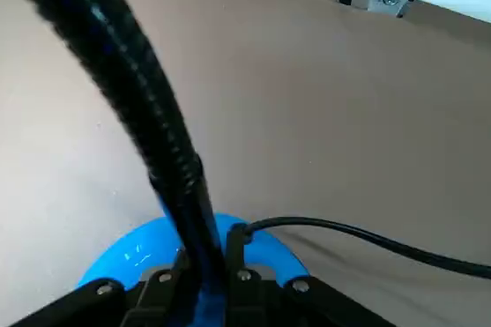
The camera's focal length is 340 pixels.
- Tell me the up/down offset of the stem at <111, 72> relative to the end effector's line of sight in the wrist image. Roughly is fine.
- Up: 0.07 metres.
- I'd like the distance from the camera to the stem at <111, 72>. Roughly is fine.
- About 0.05 metres.
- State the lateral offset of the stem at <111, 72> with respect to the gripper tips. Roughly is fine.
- Left: 0.01 metres.
